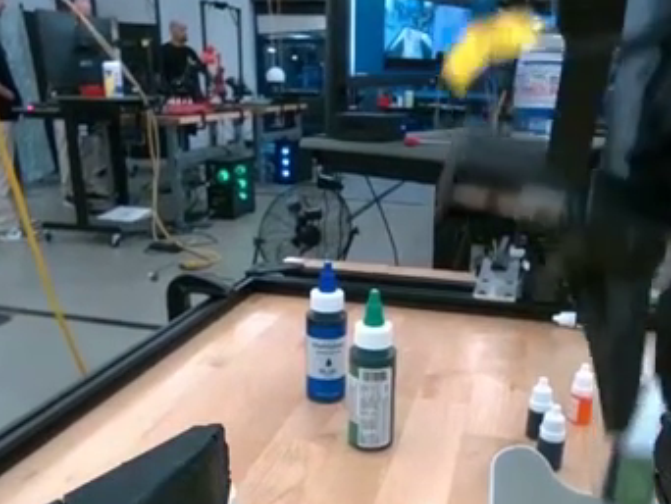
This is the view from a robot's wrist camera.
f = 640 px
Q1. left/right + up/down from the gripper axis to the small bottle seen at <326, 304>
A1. left by 2.0 inches / down by 3.9 inches

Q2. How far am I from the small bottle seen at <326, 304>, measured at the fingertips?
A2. 15.3 inches

